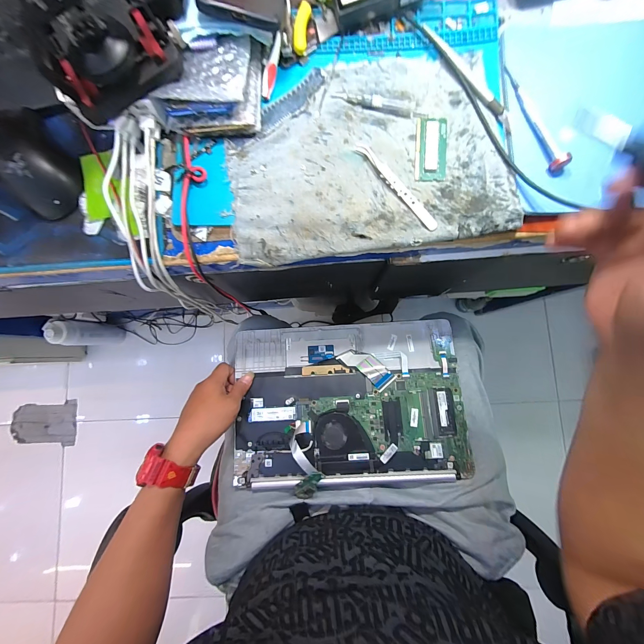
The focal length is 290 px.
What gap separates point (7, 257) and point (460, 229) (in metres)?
0.485

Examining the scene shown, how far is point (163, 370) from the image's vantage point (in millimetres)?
1713

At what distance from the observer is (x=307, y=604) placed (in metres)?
0.269

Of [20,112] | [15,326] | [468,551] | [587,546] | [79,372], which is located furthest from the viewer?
[79,372]

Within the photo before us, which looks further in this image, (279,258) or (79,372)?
(79,372)

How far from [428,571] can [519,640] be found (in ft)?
0.349

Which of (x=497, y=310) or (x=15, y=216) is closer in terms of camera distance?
(x=15, y=216)

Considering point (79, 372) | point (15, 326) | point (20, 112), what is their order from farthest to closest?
point (79, 372), point (15, 326), point (20, 112)

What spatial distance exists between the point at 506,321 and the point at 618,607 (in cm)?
86.2

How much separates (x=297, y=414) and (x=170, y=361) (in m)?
1.564

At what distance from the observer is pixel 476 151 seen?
0.294 meters

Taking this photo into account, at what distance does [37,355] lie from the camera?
38.17 inches

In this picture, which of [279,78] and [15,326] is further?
[15,326]

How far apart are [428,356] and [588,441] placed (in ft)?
0.727

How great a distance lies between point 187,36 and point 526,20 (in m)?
0.363

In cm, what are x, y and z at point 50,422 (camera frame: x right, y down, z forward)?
(-104.8, 38.9, 110.4)

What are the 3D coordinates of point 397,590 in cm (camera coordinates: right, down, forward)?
(7.2, 25.5, 27.2)

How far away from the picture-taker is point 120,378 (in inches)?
59.31

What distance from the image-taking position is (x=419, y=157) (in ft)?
0.973

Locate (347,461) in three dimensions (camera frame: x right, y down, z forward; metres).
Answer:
(0.039, 0.208, 0.425)

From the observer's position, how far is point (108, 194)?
0.958 ft

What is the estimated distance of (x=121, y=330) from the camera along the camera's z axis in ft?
3.569

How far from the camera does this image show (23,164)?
284mm
